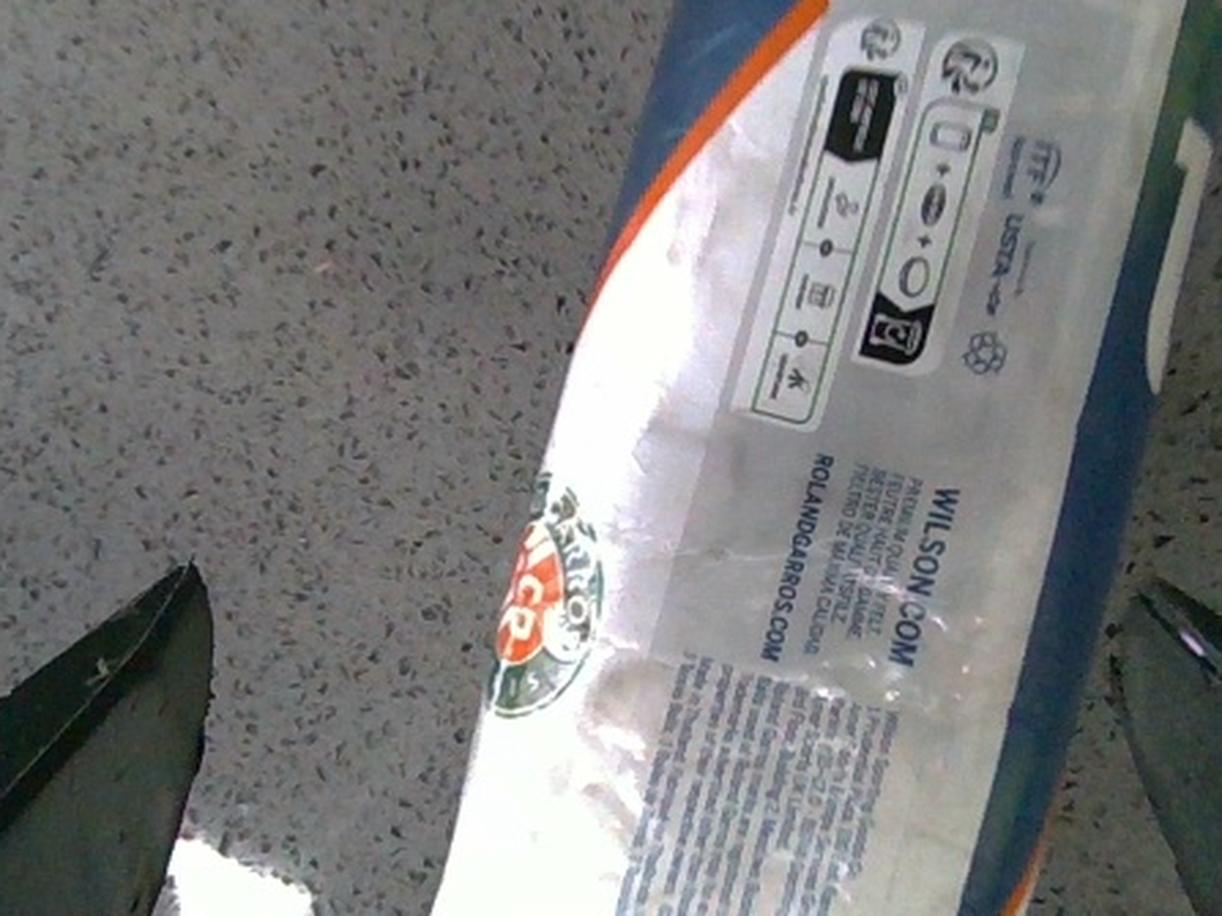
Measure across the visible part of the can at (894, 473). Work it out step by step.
True span: about 6.7 cm
Edge pixels: (561, 393), (1121, 529)
Span in the image = sqrt((1121 - 561)^2 + (529 - 393)^2) = 576 px
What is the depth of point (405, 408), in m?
0.208
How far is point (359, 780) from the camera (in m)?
0.204
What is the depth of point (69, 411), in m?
0.230
